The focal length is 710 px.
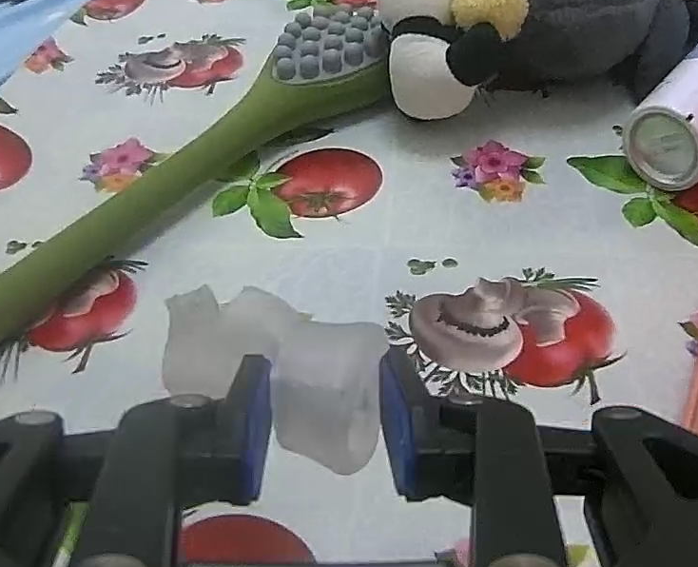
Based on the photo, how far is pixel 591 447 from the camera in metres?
0.101

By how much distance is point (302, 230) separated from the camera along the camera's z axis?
40.5 centimetres

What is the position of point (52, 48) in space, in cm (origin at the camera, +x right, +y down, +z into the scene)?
(-25.9, -20.1, 55.4)

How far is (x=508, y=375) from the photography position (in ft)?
1.067

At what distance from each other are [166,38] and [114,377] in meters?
0.356

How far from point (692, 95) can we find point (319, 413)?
338 millimetres

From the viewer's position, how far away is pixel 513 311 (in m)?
0.353

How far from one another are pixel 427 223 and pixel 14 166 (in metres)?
0.291

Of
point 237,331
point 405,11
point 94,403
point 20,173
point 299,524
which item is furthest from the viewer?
point 20,173

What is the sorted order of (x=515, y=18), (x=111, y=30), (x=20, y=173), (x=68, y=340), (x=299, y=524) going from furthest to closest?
1. (x=111, y=30)
2. (x=20, y=173)
3. (x=515, y=18)
4. (x=68, y=340)
5. (x=299, y=524)

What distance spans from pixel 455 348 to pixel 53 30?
1.689 ft

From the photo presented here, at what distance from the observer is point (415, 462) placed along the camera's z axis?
106 millimetres

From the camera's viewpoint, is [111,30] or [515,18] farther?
[111,30]

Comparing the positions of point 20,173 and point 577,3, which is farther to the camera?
point 20,173

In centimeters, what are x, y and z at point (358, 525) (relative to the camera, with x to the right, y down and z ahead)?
(0.4, 10.0, 27.9)

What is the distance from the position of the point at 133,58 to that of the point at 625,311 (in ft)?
1.441

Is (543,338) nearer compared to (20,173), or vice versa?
(543,338)

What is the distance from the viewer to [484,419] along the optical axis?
0.106 m

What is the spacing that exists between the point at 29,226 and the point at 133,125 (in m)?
0.118

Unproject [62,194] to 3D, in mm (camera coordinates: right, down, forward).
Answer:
(-191, -57, 442)

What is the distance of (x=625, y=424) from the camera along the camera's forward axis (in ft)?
0.334

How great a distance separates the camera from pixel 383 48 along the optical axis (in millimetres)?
464

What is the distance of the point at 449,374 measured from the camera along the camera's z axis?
1.079 ft
